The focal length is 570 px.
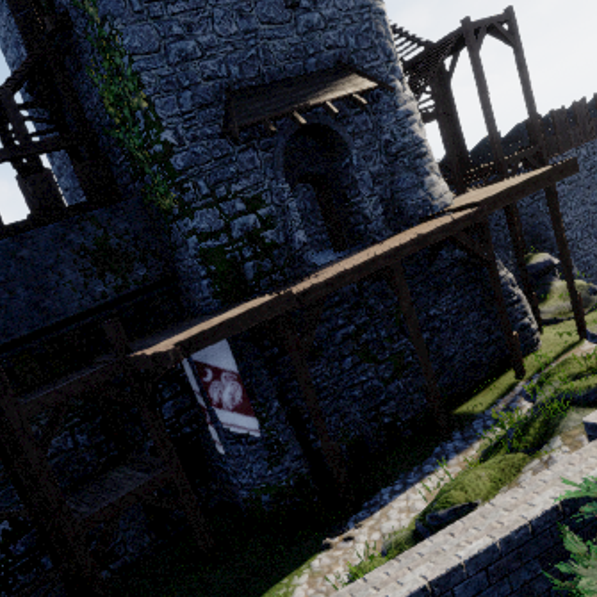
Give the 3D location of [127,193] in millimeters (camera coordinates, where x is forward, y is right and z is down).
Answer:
(18837, -5670, -3350)

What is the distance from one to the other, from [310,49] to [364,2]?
2.89 m

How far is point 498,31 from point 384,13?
9749 mm

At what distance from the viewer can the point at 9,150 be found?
55.3 ft

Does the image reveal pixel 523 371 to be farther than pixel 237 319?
Yes

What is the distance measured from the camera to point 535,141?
30.2 meters

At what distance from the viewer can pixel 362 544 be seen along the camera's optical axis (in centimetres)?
1292

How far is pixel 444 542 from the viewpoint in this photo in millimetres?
5198

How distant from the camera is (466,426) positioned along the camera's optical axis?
17799 mm

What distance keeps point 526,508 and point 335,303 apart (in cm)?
1325

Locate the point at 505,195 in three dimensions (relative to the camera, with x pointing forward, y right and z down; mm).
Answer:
(19761, 6199, -2968)

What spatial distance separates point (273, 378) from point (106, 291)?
5632mm

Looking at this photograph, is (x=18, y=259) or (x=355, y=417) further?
(x=355, y=417)

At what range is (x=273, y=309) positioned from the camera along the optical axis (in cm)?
1413

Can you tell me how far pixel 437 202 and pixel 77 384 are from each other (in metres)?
14.0

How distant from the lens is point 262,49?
18491 millimetres

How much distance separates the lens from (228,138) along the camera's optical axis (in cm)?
1746

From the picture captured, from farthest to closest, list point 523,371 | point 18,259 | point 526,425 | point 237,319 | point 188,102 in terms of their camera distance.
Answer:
point 523,371, point 188,102, point 18,259, point 237,319, point 526,425

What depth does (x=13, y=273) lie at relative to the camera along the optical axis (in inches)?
589

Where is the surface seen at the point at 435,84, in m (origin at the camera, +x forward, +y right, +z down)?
(26.92, 5.41, -8.58)

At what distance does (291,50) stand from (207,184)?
207 inches

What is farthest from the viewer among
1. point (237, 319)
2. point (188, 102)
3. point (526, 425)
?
point (188, 102)
